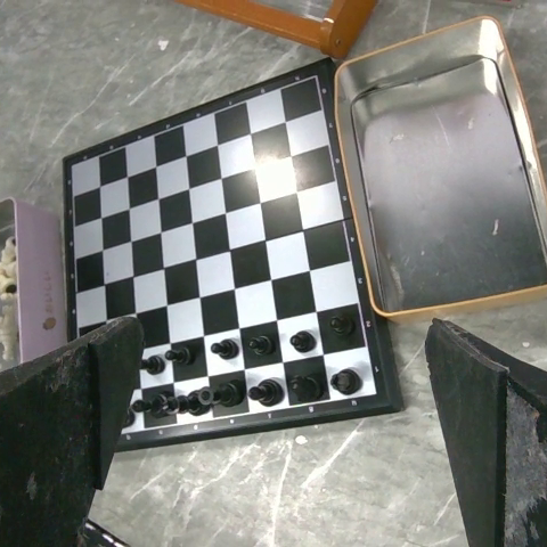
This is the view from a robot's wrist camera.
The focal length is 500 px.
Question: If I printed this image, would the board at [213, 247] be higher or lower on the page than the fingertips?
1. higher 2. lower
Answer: 1

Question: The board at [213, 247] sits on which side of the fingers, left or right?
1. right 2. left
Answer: 2

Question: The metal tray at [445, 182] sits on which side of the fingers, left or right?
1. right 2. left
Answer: 1

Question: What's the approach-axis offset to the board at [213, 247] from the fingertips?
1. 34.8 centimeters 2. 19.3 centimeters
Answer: 2

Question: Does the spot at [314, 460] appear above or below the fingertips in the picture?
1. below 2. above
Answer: 1

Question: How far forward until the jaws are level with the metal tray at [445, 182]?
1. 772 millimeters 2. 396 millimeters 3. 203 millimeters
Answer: 3

